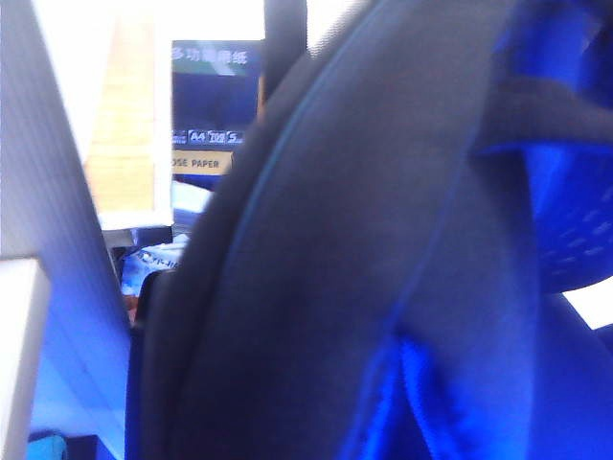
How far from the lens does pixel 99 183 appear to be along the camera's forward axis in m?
0.275

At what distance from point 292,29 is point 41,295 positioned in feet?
0.813

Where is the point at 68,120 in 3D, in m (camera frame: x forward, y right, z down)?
(0.157, -0.088, -0.040)

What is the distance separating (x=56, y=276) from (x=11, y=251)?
0.071 ft

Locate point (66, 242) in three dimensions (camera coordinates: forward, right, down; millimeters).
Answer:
(188, -107, 5)

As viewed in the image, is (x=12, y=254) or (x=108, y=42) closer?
(x=12, y=254)

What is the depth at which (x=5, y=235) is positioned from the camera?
0.183 metres

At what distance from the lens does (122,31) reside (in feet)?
1.246

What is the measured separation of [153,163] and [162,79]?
3.95 inches

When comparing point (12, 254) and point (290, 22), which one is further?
point (290, 22)

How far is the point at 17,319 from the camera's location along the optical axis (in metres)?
0.178

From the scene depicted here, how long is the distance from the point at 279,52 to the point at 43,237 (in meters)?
0.211

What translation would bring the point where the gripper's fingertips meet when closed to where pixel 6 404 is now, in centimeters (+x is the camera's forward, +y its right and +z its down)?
(6.4, -10.3, 2.6)

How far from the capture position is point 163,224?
0.270 meters

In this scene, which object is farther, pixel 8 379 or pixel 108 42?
pixel 108 42

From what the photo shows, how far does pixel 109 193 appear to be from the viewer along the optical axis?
0.896 feet

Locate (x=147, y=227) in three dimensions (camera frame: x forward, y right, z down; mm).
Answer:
(267, -102, -2)

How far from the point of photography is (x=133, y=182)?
28.3 cm

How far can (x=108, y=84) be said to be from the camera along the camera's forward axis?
0.334 m

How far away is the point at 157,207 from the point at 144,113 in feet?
0.302

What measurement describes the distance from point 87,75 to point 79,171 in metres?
0.150

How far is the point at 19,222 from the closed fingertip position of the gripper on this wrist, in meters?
0.147

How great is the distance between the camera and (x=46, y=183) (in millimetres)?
170
